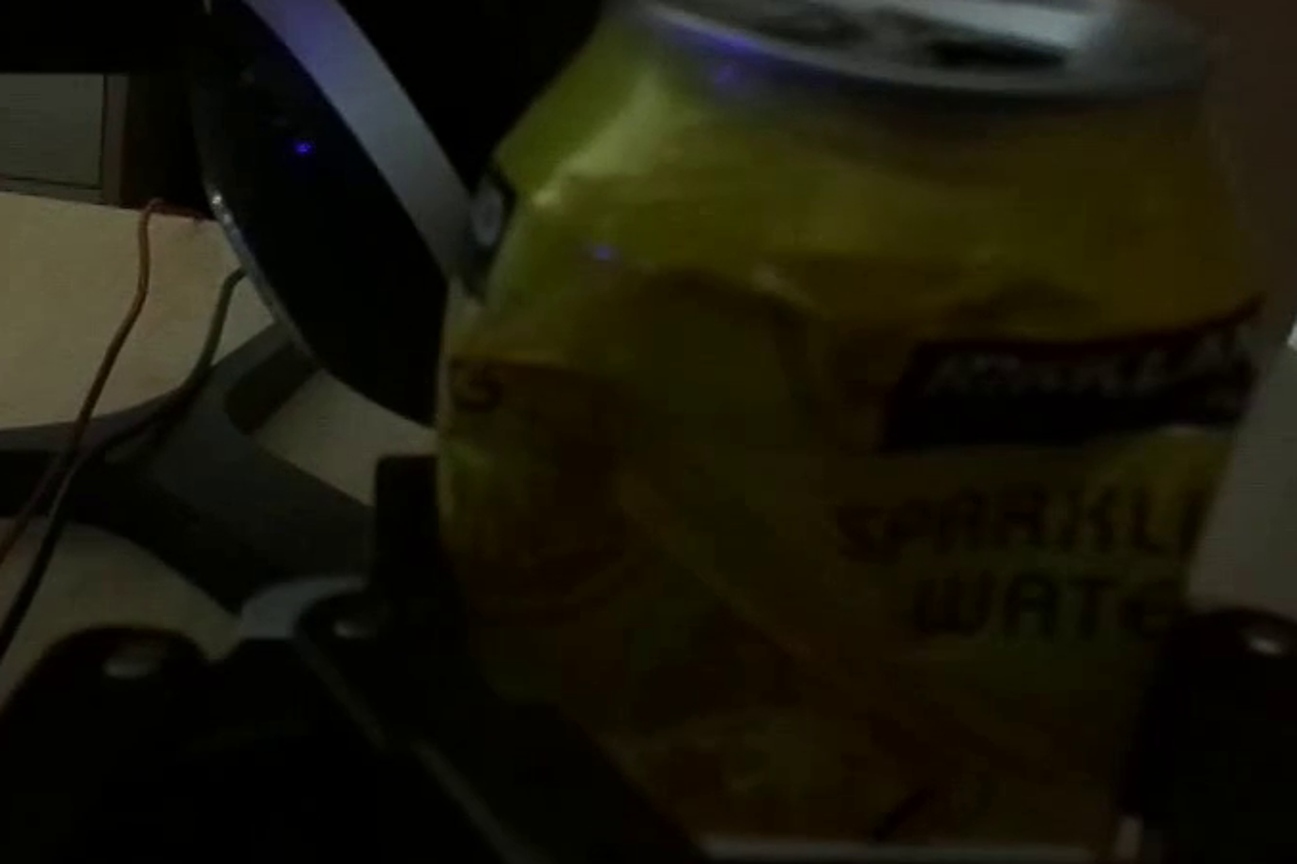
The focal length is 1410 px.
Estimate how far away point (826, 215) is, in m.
0.117
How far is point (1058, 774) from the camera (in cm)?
13.6
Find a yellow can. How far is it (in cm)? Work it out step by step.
Pixel: (836, 330)
Endpoints: (444, 380), (1235, 439)
Span in the image = √((1235 - 444)² + (439 - 380)²) = 793 px
Physical span ≈ 7.0 cm
Distance from the camera = focal length · physical span / span in the image = 1410 · 7.0 / 793 = 12.4 cm
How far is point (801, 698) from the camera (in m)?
0.134
